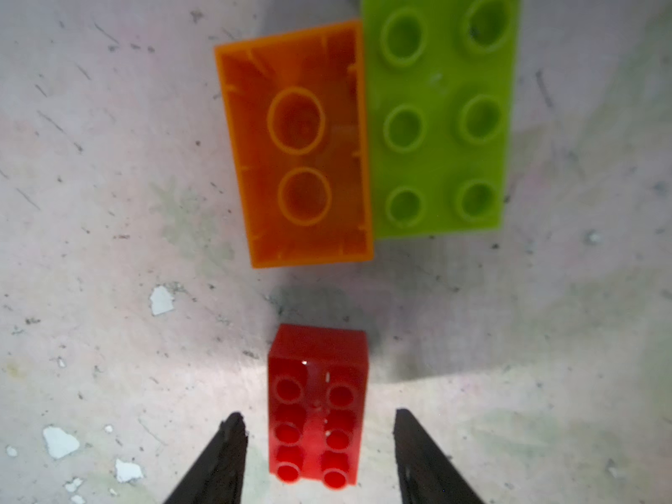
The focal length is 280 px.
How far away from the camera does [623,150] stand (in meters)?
0.09

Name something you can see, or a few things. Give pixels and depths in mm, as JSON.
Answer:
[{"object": "red brick", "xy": [316, 393], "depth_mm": 87}]

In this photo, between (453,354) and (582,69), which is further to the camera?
(453,354)

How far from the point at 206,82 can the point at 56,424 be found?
16.6cm

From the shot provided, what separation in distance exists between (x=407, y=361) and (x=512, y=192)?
0.06m

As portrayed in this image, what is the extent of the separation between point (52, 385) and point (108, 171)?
4.04 inches

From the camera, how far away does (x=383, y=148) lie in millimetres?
66

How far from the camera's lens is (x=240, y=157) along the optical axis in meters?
0.07

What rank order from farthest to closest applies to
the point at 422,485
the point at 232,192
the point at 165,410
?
the point at 165,410
the point at 232,192
the point at 422,485

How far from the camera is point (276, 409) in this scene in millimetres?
89

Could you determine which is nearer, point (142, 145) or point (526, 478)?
point (142, 145)

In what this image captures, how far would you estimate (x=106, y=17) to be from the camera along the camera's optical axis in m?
0.08

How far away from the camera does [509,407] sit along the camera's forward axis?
110 millimetres

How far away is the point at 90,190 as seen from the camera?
94 millimetres

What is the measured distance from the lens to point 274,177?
0.07m

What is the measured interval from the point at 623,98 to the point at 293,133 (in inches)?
3.43

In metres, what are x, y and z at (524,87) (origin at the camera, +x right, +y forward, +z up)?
(0.050, 0.082, 0.041)

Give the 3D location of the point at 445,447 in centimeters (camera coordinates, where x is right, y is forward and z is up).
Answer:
(4.3, 11.6, -7.3)
